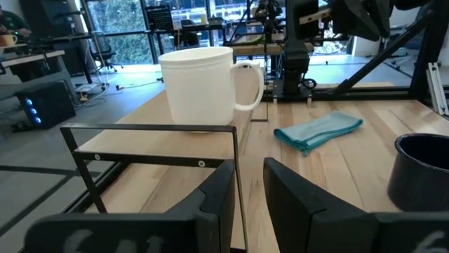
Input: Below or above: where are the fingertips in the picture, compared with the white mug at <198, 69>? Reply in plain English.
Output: The fingertips appear below the white mug at <198, 69> in the picture.
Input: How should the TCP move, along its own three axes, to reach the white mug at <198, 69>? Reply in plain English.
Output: 0.040 m to the left, 0.033 m up and 0.148 m forward, relative to the hand.
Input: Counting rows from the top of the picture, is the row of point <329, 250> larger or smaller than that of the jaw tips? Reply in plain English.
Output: The row number is larger for point <329, 250>.
